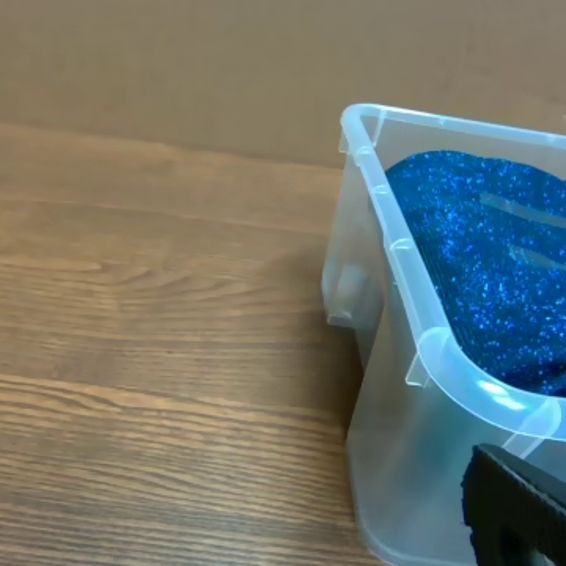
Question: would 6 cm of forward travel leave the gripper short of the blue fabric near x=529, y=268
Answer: yes

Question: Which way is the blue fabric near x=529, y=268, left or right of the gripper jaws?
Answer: right

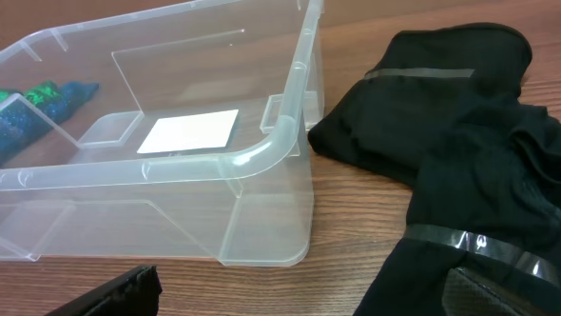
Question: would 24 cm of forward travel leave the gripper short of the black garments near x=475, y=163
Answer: no

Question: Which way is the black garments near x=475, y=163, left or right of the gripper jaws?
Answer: right

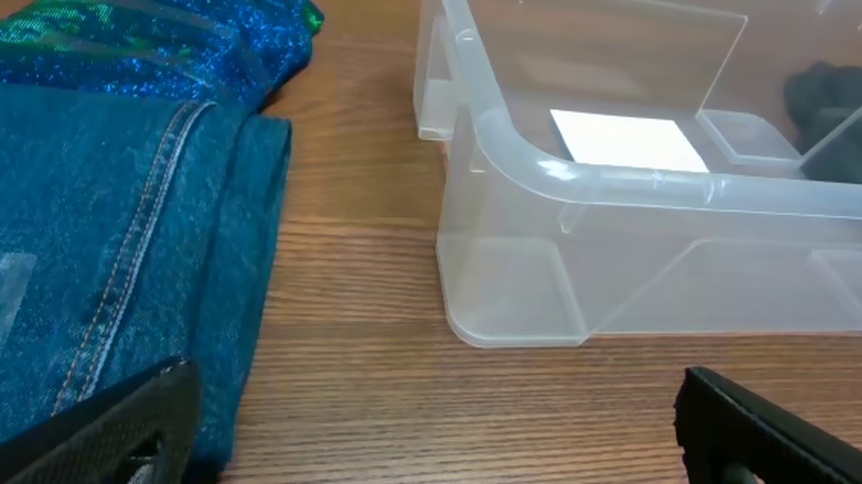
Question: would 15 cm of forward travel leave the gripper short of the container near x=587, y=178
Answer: no

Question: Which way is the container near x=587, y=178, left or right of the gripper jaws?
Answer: right

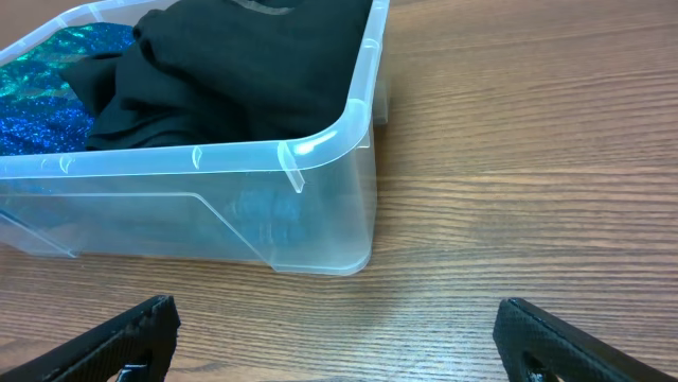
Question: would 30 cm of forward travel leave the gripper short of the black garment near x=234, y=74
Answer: no

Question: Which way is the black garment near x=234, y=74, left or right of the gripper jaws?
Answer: left

